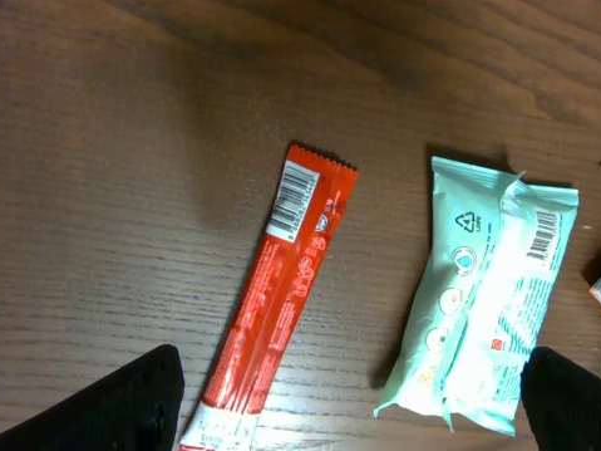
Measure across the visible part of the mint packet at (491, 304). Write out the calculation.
Real size ≈ 6.6 cm
Endpoints: (418, 288), (542, 316)
Apparent size = √((542 - 418)² + (316 - 288)²) = 127 px
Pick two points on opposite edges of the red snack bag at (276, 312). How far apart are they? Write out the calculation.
Real size ≈ 2.7 cm
Endpoints: (242, 299), (296, 320)
Apparent size = √((296 - 242)² + (320 - 299)²) = 58 px
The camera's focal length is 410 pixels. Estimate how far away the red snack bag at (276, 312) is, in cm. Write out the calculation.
Distance = focal length × real size / apparent size = 410 × 2.7 / 58 = 19.1 cm
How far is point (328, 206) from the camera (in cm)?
18.4
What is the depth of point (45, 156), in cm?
16.3
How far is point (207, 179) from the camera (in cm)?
17.8
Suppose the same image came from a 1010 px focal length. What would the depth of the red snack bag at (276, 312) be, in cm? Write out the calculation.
Distance = focal length × real size / apparent size = 1010 × 2.7 / 58 = 47.0 cm
